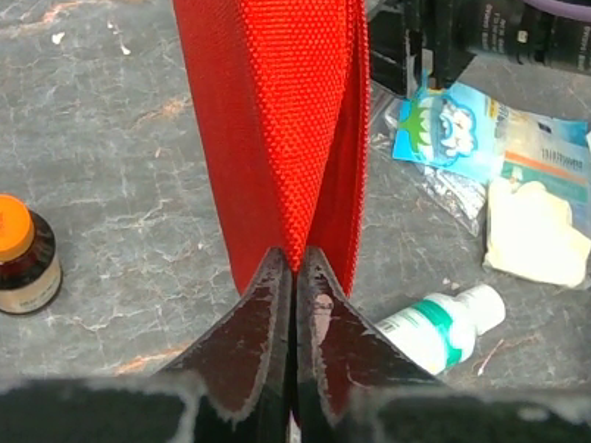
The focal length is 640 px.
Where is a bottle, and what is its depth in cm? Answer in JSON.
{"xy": [434, 328], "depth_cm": 38.7}
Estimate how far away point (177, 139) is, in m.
0.44
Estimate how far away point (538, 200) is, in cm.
48.7
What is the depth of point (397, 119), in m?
0.49
